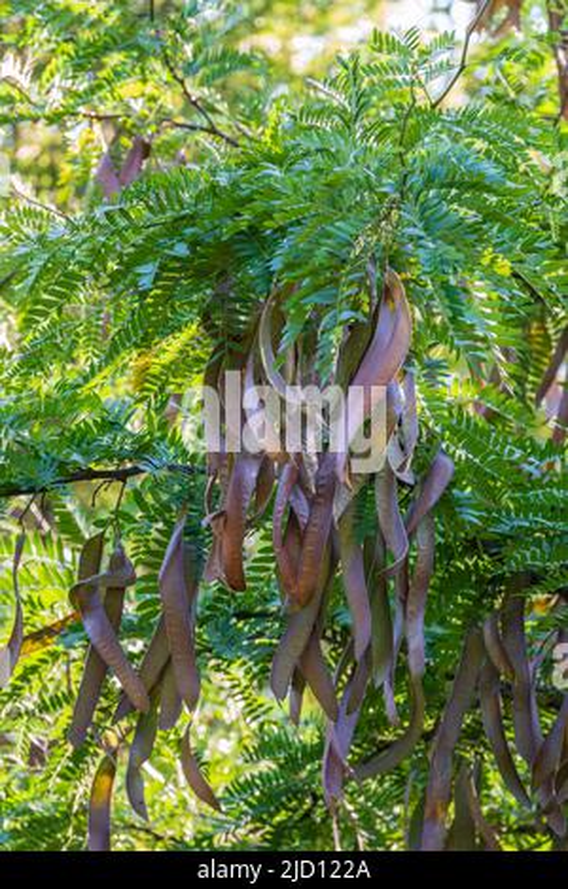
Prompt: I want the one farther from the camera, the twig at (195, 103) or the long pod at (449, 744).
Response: the twig

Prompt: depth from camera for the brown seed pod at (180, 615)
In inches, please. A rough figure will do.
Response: 52 inches

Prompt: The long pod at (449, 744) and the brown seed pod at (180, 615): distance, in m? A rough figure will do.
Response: 0.21 metres

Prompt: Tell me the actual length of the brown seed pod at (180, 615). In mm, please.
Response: 108 millimetres

